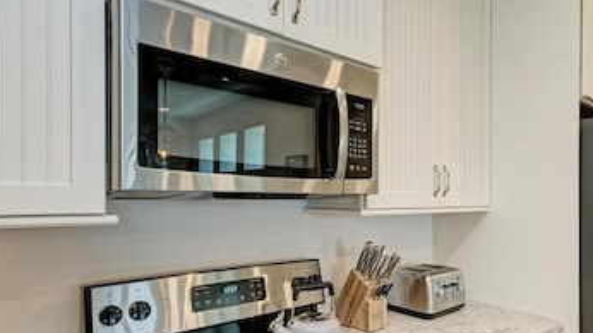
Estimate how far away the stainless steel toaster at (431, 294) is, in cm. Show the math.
Endpoints: (388, 293), (465, 293)
Real span ≈ 31.8 cm
Span in pixels = 465 - 388 = 77 px
Focal length ≈ 440 px
Depth = focal length · real span / span in pixels = 440 · 31.8 / 77 = 181.7 cm
